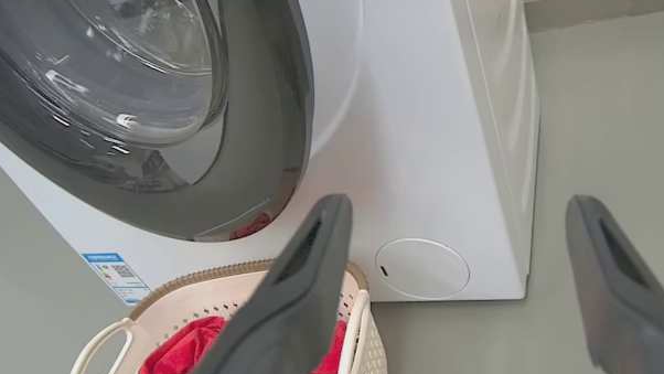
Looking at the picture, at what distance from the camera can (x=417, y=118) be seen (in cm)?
50.5

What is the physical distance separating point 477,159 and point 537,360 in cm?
25.3

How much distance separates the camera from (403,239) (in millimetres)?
618

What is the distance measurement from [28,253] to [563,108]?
3.669 ft

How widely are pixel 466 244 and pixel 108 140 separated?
0.400 meters

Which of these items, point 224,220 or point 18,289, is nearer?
point 224,220

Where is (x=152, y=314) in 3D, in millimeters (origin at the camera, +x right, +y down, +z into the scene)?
(-207, 150, 699)

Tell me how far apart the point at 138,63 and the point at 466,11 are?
365mm

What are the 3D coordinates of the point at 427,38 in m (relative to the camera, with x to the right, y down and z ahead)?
(0.079, -0.126, 0.448)

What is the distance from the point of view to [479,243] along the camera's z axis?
0.588 meters

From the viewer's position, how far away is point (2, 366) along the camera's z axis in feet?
3.219

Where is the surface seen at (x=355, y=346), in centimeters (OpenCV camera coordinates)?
(2.2, 14.5, 50.6)

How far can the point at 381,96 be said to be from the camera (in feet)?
1.645

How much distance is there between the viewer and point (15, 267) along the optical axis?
123.1cm

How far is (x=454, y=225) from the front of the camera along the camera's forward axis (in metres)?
0.580

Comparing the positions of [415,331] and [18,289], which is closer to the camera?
[415,331]

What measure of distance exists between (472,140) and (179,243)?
42.8cm

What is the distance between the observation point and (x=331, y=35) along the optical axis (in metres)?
0.496

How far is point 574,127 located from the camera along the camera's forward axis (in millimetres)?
888

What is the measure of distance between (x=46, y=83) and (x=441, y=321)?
522mm

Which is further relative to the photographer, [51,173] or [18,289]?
[18,289]
